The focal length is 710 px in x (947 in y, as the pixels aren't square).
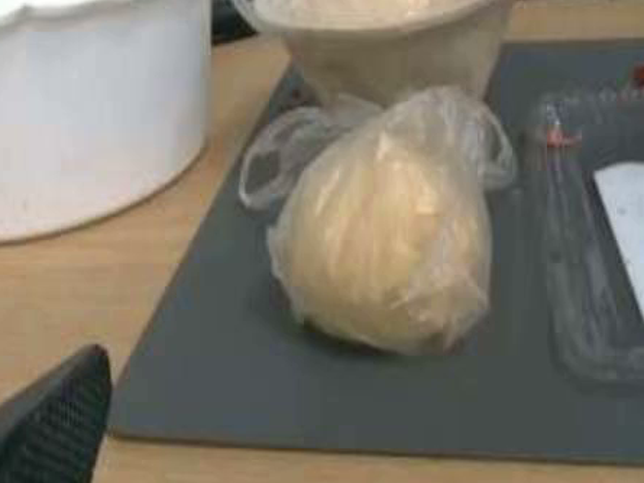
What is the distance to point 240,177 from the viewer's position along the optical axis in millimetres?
407

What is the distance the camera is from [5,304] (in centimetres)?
32.7

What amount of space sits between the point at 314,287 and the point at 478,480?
81 millimetres

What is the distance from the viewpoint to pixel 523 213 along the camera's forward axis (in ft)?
1.114

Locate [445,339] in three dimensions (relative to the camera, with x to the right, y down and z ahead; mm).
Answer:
(46, 27, 259)

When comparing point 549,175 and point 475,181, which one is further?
point 549,175

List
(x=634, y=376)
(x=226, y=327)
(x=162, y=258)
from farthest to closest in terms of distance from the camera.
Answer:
(x=162, y=258)
(x=226, y=327)
(x=634, y=376)

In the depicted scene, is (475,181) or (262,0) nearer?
(475,181)

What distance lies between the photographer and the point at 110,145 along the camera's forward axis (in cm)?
36.5

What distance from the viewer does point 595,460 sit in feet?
0.708

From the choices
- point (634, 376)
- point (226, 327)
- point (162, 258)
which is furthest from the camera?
point (162, 258)

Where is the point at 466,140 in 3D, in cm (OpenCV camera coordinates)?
(5.6, -2.9, 27.3)

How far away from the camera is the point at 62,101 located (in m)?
0.342

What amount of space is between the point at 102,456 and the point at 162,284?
0.097m

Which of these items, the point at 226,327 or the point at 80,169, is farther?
the point at 80,169

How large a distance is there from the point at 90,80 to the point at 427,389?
20.3cm

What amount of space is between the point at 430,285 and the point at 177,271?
13.4 cm

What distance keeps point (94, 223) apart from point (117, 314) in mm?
81

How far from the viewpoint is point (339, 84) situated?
1.228ft

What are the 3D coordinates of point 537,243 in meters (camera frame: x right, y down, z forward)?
(0.098, 0.001, 0.317)

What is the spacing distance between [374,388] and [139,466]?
0.084 m

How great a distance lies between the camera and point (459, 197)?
0.851ft

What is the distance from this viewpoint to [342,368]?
0.264m
